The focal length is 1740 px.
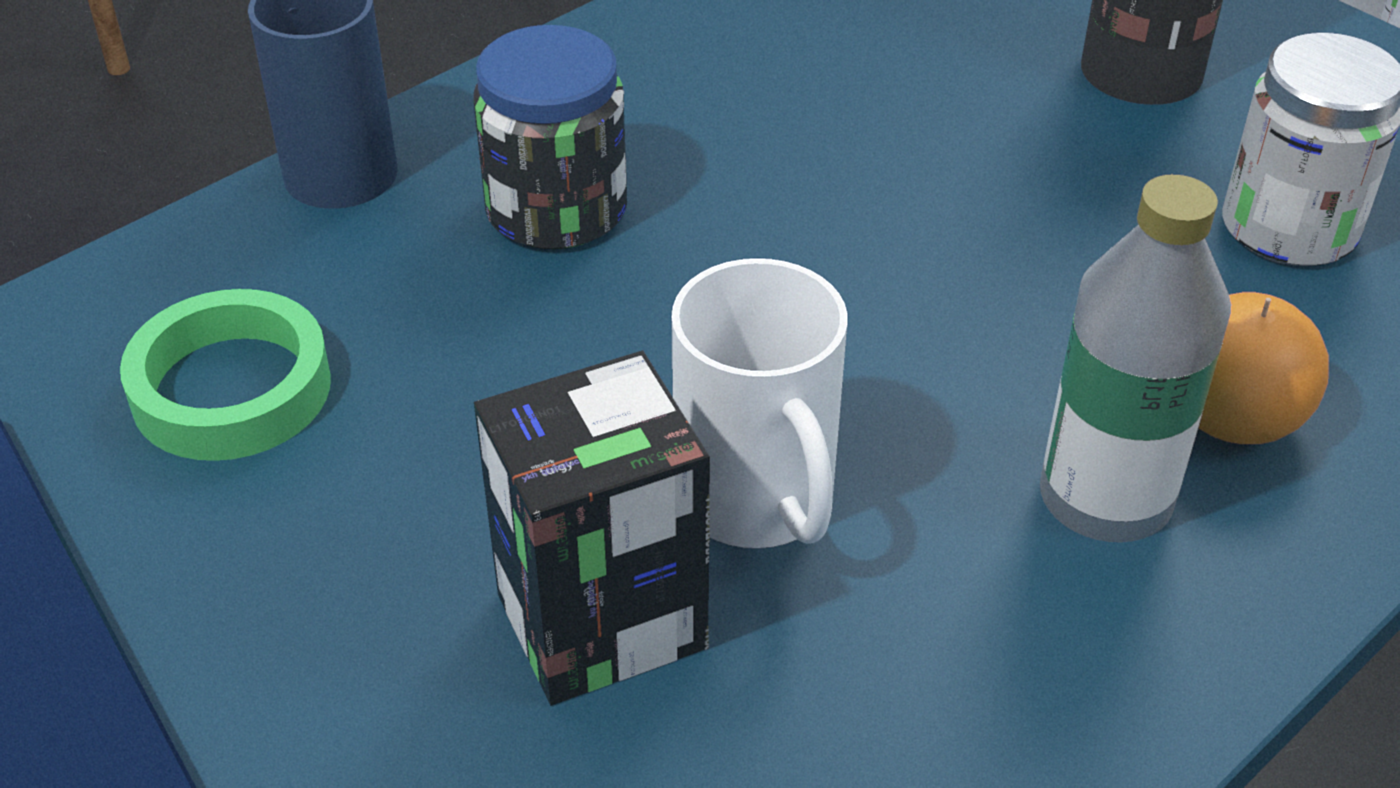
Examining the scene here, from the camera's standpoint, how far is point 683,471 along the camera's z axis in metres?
0.679

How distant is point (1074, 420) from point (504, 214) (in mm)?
342

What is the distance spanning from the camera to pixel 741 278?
789mm

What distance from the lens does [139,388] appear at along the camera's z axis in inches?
33.44

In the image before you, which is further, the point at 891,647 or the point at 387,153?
the point at 387,153

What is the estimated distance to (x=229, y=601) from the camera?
0.786 m

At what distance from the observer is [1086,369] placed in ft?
2.478

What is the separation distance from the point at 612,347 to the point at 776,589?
18.0 centimetres

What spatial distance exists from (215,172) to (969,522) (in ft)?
4.836

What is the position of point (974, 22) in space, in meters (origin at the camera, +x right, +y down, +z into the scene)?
(0.178, -0.241, 1.126)

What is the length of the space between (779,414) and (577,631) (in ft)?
0.416

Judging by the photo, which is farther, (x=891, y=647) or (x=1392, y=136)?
(x=1392, y=136)

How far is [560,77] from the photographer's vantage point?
906mm

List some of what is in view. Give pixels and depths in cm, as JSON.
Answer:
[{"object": "box", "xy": [597, 523], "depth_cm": 67.8}, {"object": "mug", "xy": [762, 405], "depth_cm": 74.3}]

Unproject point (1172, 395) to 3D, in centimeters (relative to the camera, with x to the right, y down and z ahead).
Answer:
(20.3, 0.1, 74.5)

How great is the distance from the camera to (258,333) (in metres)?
0.907

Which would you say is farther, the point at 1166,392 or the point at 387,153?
the point at 387,153

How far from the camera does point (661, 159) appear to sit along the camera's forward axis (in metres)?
1.021
